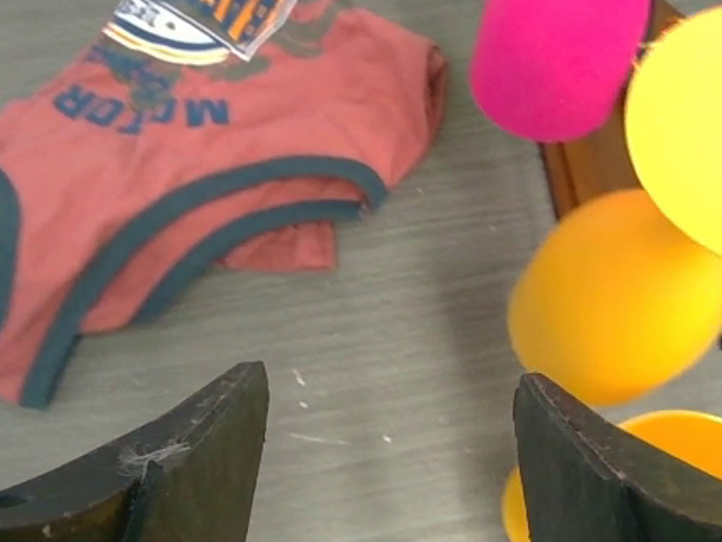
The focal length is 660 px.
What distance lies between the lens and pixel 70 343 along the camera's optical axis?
400mm

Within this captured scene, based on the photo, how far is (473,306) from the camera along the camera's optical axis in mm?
424

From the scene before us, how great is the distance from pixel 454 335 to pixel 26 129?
0.31 metres

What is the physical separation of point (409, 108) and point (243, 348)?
19.1cm

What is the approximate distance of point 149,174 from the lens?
40.7cm

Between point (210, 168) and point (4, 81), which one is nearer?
point (210, 168)

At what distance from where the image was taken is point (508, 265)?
433 millimetres

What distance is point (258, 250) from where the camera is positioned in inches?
17.08

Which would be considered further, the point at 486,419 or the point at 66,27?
the point at 66,27

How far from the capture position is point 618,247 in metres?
0.23

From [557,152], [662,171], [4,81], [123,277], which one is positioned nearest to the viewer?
[662,171]

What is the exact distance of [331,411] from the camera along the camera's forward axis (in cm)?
40.6

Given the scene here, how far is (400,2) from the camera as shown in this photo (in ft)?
1.65

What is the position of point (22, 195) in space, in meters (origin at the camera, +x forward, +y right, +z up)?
(0.394, -0.195, 0.044)

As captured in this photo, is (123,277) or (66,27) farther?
(66,27)

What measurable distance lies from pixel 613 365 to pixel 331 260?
218mm

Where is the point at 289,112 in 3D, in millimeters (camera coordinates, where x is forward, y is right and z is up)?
(450, -47, 105)

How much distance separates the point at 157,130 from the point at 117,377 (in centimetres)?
15.9

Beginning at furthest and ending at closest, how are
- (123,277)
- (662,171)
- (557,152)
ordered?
1. (557,152)
2. (123,277)
3. (662,171)

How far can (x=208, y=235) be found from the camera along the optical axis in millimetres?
406

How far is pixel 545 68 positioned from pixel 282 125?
0.615 ft

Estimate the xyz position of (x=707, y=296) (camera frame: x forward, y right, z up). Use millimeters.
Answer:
(215, 117, -8)

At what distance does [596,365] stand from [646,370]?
1.9 centimetres
